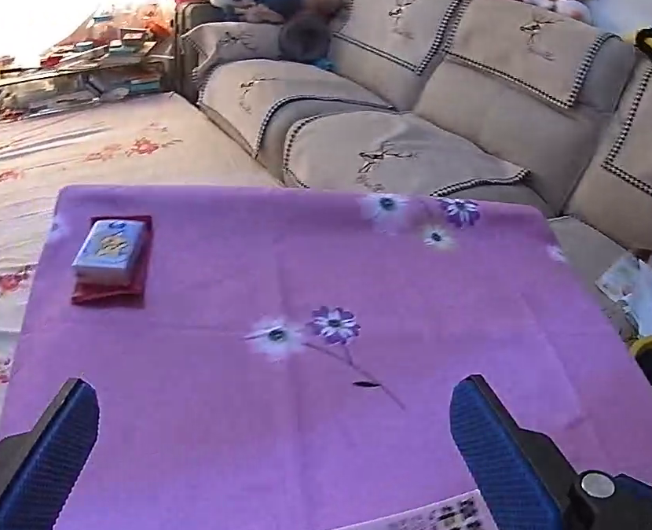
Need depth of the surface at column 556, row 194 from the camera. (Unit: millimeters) About 1401 mm from the camera.
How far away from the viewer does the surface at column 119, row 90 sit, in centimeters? Roughly 224.2 cm.
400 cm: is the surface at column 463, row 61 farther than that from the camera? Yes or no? no
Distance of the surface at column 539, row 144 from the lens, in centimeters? Approximately 141.7 cm.
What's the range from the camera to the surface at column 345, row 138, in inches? Around 56.2 in.
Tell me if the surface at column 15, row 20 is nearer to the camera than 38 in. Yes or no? no
